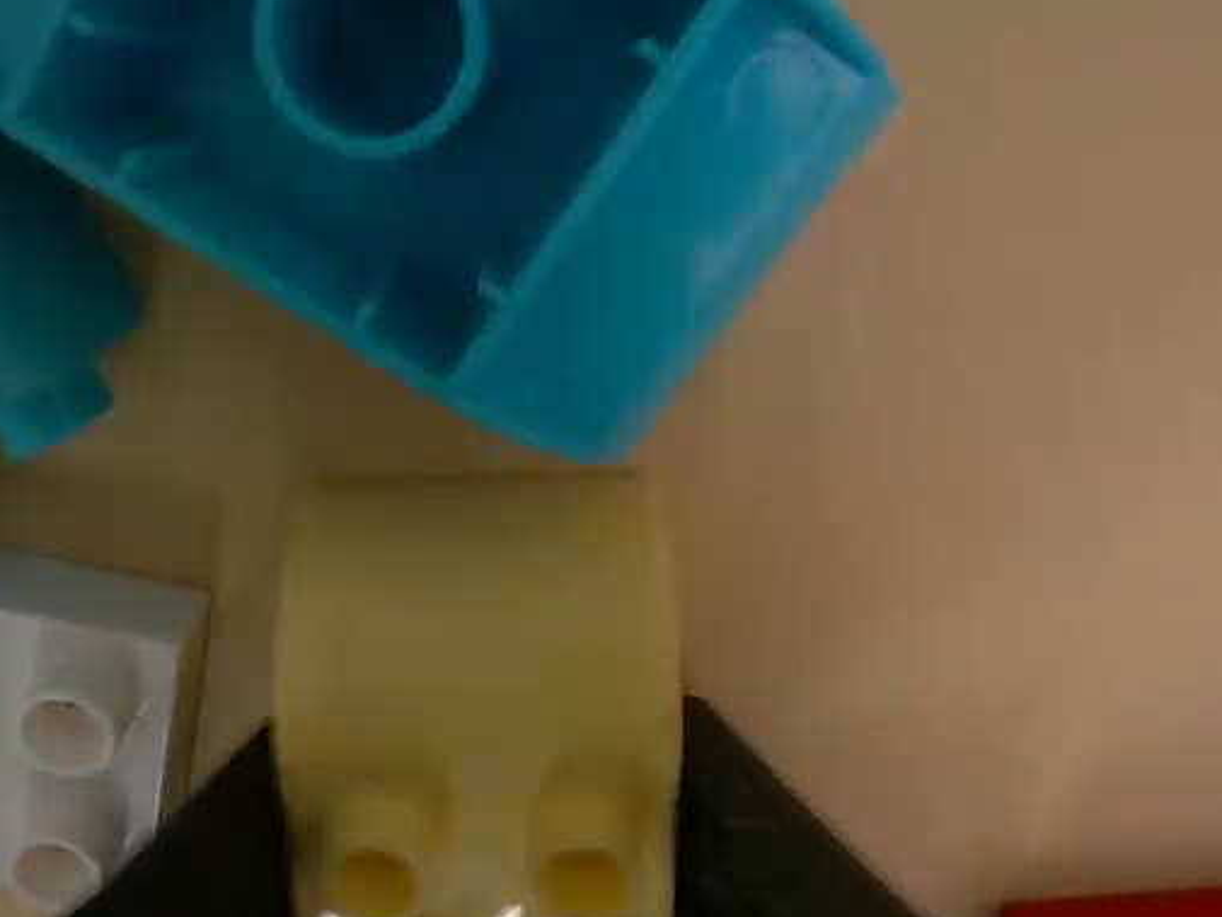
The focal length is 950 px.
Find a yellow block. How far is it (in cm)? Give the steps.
Position in the image: (477, 613)
Edges: (272, 729), (681, 729)
Size in pixels = 681 - 272 = 409 px
True size ~ 3.1 cm
Depth = focal length * true size / size in pixels = 950 * 3.1 / 409 = 7.2 cm
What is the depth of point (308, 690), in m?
0.07
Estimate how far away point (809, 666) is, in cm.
9.4
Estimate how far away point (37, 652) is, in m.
0.08
